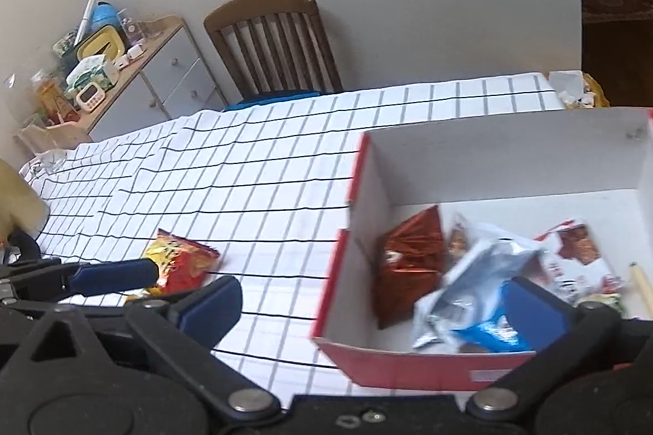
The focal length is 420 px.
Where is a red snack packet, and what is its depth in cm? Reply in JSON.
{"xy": [412, 250], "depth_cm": 34.5}
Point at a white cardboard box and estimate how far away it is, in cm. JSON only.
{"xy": [611, 169], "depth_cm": 36.5}
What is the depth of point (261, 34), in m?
1.254
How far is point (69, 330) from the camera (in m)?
0.068
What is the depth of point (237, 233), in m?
0.488
